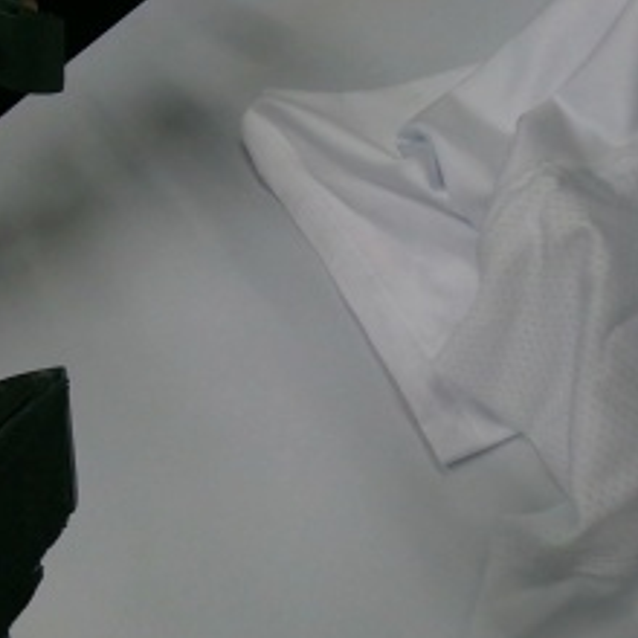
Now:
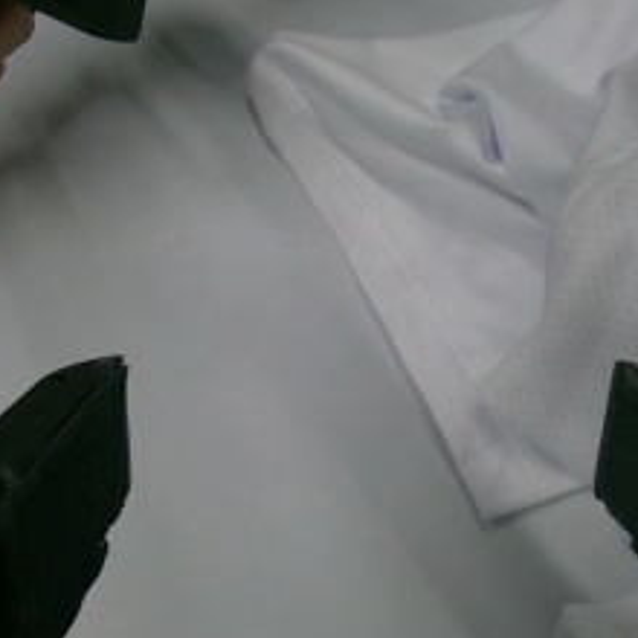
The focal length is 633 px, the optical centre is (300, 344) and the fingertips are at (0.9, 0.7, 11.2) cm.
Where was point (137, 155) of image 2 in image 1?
[150, 195]
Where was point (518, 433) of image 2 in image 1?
[465, 396]
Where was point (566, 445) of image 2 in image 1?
[500, 401]
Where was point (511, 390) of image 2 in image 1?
[456, 362]
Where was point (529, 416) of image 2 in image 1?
[471, 381]
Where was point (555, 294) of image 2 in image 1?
[481, 285]
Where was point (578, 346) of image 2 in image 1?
[500, 323]
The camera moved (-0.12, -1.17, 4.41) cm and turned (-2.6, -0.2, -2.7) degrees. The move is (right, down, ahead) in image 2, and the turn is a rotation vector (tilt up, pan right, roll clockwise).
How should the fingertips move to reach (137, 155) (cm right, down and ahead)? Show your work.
Same point in image 1: (150, 195)
Lens distortion: small
Corrected for the turn = (150, 195) rotated by (2.6, 0.2, 2.7) degrees = (158, 158)
Disparity in x = 158 − 137 = 21 px
Pixels from centre = 158 − 300 = -142 px
Depth = (focal length × move right − pixels from centre × move ahead) / disparity = (633 × (-0.12) − (-142) × 4.41) / 21 = (-75.96 − (-626.22)) / 21 = 550.26 / 21 = 26.2 cm
Right of the camera = (x − centre x) × depth / focal length = (137 − 300) × 26.2 / 633 = -6.7 cm
Down from the camera = (y − centre y) × depth / focal length = (155 − 344) × 26.2 / 633 = -7.8 cm
From the fingertips = (right, down, depth) − fingertips = (-6.7, -7.8, 26.2) − (0.9, 0.7, 11.2) = (-7.6, -8.5, 15.0) cm
Between the fingers? no
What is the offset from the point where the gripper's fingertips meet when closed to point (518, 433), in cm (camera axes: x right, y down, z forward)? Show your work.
Same point in image 1: (465, 396)
Lens distortion: small
Corrected for the turn = (465, 396) rotated by (2.6, 0.2, 2.7) degrees = (465, 375)
Disparity in y = 375 − 433 = -58 px
Pixels from centre = 375 − 344 = 31 px
Depth = (focal length × move down − pixels from centre × move ahead) / disparity = (633 × (-1.17) − 31 × 4.41) / (-58) = (-740.61 − 136.71) / (-58) = -877.32 / (-58) = 15.1 cm
Right of the camera = (x − centre x) × depth / focal length = (518 − 300) × 15.1 / 633 = 5.2 cm
Down from the camera = (y − centre y) × depth / focal length = (433 − 344) × 15.1 / 633 = 2.1 cm
From the fingertips = (right, down, depth) − fingertips = (5.2, 2.1, 15.1) − (0.9, 0.7, 11.2) = (4.3, 1.4, 3.9) cm
Between the fingers? no
